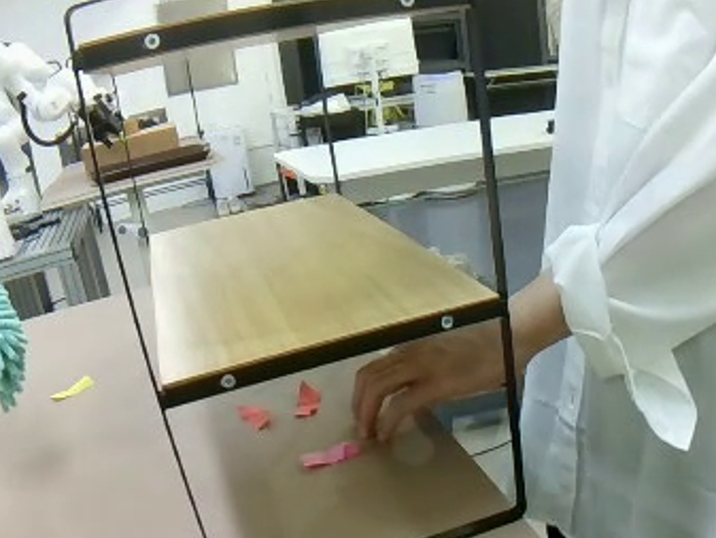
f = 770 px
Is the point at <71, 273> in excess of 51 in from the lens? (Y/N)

Y

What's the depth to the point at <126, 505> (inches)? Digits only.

23.2

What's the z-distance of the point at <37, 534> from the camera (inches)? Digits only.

22.3

